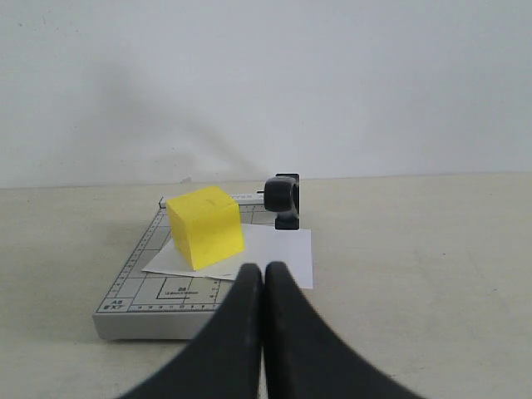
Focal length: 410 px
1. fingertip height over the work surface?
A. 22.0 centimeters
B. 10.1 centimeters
A. 22.0 centimeters
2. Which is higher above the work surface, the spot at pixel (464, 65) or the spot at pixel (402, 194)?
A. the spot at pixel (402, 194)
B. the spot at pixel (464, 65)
B. the spot at pixel (464, 65)
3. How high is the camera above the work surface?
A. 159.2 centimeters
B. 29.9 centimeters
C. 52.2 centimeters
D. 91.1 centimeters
B. 29.9 centimeters
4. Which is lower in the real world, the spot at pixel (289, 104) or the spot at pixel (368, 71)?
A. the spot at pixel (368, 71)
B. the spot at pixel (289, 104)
B. the spot at pixel (289, 104)
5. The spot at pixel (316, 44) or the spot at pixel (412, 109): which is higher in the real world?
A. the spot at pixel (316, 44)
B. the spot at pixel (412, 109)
A. the spot at pixel (316, 44)
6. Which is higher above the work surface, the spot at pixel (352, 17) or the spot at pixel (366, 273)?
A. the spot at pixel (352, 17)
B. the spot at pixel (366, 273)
A. the spot at pixel (352, 17)
